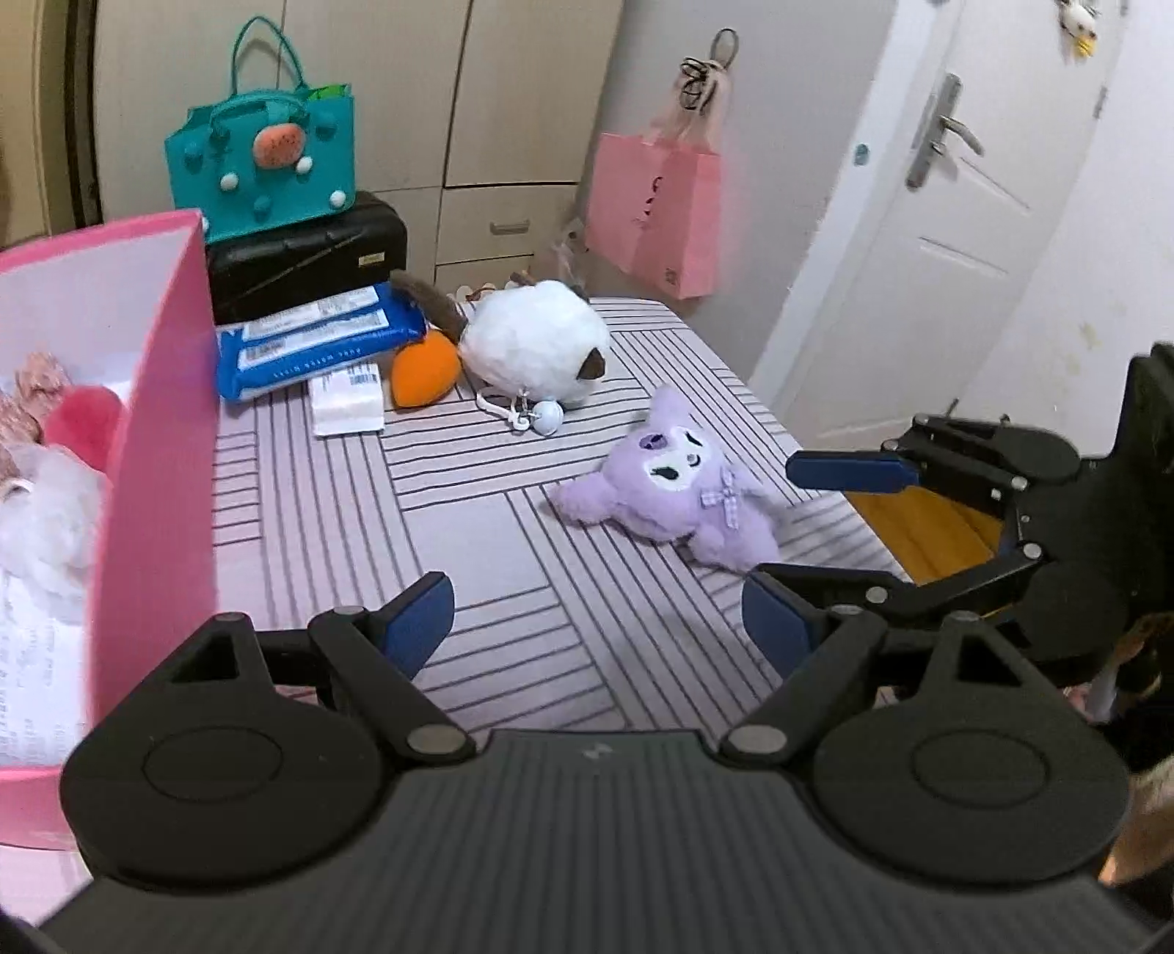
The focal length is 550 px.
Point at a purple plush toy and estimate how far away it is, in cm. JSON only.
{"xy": [670, 481], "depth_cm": 25.9}
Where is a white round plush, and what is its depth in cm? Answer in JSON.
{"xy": [527, 339], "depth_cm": 28.3}
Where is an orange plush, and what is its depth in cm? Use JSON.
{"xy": [425, 369], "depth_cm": 28.9}
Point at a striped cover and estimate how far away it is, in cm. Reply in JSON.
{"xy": [596, 627], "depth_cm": 22.8}
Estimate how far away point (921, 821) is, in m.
0.04
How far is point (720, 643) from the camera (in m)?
0.23
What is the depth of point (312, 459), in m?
0.26
